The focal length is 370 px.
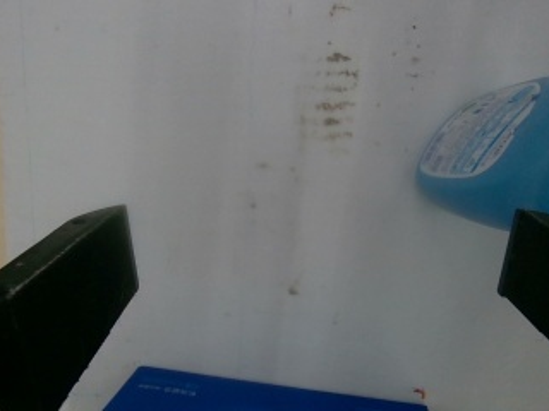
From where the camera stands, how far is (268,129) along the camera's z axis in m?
0.280

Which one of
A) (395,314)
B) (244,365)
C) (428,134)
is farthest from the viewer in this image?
(244,365)

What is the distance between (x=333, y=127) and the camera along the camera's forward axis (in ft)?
0.902

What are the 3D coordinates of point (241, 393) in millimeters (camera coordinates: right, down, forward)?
(-27, 152, 300)

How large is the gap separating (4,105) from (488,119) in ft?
1.137

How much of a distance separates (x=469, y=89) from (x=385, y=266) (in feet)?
0.468

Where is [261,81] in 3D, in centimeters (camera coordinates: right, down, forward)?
(-0.9, -9.2, 27.5)

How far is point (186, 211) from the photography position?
0.297 metres

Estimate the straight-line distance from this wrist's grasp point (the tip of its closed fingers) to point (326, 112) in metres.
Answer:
0.180

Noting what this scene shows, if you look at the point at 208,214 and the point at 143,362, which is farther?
the point at 143,362

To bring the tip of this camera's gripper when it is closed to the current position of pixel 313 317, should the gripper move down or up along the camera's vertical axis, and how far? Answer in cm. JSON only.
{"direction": "down", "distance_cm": 8.4}

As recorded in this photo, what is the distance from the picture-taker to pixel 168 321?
31.5 cm

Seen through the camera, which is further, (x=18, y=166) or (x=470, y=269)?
(x=18, y=166)

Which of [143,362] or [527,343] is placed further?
[143,362]

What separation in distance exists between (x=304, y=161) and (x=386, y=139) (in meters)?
0.063

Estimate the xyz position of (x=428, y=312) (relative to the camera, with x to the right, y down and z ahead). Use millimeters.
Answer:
(122, 85, 292)

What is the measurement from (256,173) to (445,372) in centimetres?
22.2

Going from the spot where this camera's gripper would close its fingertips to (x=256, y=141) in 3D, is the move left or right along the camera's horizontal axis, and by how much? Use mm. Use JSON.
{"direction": "left", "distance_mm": 25}

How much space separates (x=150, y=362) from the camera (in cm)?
32.3

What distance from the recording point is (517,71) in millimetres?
256

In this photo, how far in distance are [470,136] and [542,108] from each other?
5.1cm

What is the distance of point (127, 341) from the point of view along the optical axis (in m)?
0.322

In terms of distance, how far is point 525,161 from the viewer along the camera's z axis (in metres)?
0.141

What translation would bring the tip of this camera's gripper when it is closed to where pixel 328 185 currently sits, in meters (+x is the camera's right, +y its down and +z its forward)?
(0.030, -0.023, 0.169)

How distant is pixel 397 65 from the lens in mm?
264

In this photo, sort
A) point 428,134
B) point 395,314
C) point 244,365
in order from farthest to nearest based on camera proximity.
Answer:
point 244,365 > point 395,314 > point 428,134

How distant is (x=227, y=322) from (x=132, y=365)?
0.096 m
